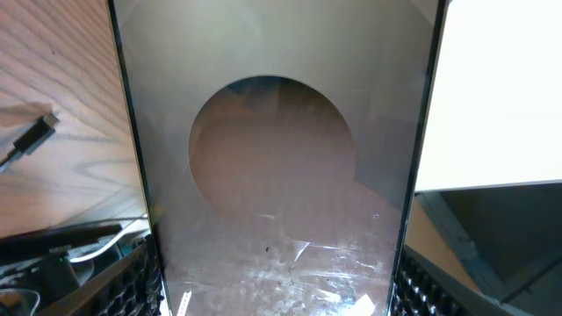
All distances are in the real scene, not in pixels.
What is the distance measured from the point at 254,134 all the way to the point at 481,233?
107.0 centimetres

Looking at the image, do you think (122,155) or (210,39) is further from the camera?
(122,155)

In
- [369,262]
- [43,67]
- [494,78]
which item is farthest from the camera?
[494,78]

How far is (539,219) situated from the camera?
670 mm

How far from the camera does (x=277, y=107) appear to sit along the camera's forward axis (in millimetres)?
73

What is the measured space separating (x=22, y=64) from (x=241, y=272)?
0.530 ft

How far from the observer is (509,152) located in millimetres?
553

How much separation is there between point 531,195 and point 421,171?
0.891 ft

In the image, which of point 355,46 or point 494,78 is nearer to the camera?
point 355,46

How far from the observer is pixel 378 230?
8.3cm

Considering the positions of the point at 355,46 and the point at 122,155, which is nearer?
the point at 355,46

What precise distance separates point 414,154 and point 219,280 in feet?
0.233

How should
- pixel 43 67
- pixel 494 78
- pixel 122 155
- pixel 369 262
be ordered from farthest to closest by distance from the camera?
pixel 494 78 > pixel 122 155 > pixel 43 67 > pixel 369 262

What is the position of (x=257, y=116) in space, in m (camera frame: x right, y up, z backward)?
(-0.007, 0.011, -0.074)

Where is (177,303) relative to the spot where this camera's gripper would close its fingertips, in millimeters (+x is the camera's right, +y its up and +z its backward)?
(-35, -15, -1)

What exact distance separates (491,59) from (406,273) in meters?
0.552

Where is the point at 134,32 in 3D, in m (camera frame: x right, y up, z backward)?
(-0.035, 0.030, -0.068)

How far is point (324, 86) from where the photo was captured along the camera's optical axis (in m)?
0.071

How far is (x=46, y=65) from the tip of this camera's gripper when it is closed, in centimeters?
16.8

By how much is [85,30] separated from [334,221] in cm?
16.3

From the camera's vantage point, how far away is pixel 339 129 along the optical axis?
7.4cm

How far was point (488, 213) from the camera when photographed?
826 mm

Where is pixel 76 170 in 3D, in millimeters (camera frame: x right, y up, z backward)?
(-211, -13, -289)

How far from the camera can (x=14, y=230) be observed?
33.7 centimetres

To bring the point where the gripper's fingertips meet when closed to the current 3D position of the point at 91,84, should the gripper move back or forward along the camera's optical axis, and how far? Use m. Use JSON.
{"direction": "forward", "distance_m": 0.095}

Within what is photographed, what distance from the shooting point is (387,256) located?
8.6 centimetres

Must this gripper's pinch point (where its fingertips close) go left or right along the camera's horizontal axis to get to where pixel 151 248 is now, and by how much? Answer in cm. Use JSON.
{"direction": "left", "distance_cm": 3.9}
